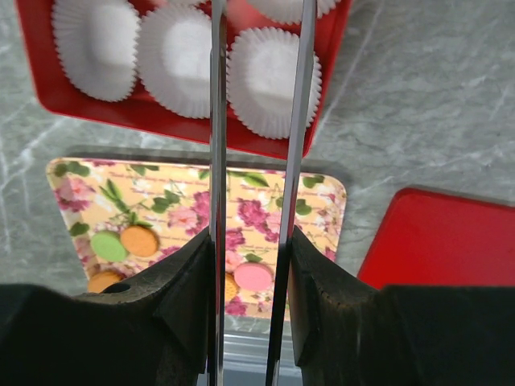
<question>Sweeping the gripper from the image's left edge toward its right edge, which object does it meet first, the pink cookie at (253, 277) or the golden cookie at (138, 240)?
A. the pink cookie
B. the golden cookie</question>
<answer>B. the golden cookie</answer>
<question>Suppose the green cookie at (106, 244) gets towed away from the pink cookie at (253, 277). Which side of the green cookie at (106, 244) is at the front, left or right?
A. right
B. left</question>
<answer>B. left</answer>
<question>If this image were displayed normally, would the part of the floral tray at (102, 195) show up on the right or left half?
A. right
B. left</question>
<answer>B. left</answer>
